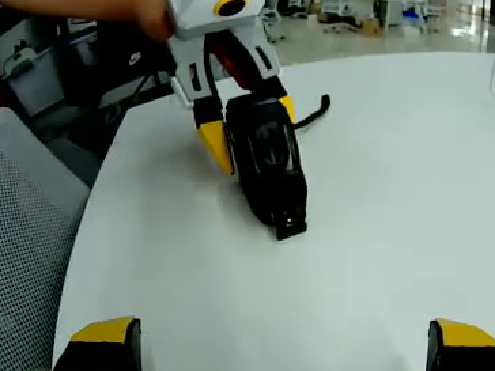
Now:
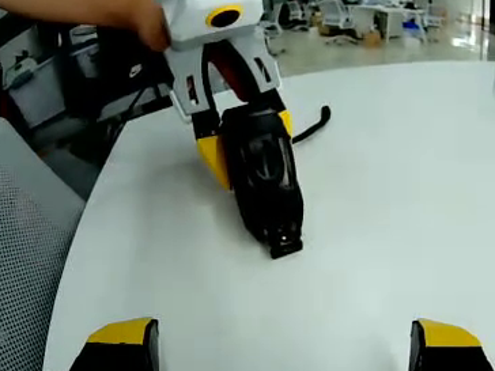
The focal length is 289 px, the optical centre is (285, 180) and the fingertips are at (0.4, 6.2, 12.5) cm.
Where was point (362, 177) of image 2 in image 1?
[362, 164]
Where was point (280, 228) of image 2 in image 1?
[285, 211]
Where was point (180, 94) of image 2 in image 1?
[183, 81]
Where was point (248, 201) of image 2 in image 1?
[252, 186]
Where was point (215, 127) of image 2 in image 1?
[217, 113]
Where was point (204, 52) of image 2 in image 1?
[206, 41]
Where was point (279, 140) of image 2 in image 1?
[283, 128]
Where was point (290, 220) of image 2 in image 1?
[294, 204]
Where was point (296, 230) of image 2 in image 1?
[300, 212]
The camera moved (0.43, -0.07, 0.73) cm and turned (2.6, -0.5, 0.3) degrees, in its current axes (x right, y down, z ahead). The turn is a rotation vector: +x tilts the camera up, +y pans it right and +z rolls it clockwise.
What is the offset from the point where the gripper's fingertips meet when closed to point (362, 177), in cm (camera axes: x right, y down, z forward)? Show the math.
Same point in image 1: (362, 164)
Lens distortion: small
Corrected for the turn = (362, 164) rotated by (-2.6, 0.5, -0.3) degrees = (365, 177)
Shift in x = 365 - 362 = 3 px, too small to triangulate
Depth by eye ≈ 26.0 cm
Right of the camera ≈ 7.1 cm
Down from the camera ≈ -0.3 cm
From the fingertips = (right, down, depth) - fingertips = (7.1, -0.3, 26.0) - (0.4, 6.2, 12.5) = (6.7, -6.5, 13.5) cm
Between the fingers? no
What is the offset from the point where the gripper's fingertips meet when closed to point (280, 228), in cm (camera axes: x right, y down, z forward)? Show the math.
Same point in image 1: (285, 211)
Lens distortion: small
Corrected for the turn = (285, 211) rotated by (-2.6, 0.5, -0.3) degrees = (288, 224)
Shift in x = 288 - 280 = 8 px, too small to triangulate
Depth by eye ≈ 19.9 cm
Right of the camera = (x - centre x) * depth / focal length = (280 - 285) * 19.9 / 289 = -0.3 cm
Down from the camera = (y - centre y) * depth / focal length = (228 - 180) * 19.9 / 289 = 3.3 cm
From the fingertips = (right, down, depth) - fingertips = (-0.3, 3.3, 19.9) - (0.4, 6.2, 12.5) = (-0.7, -2.9, 7.4) cm
Between the fingers? no
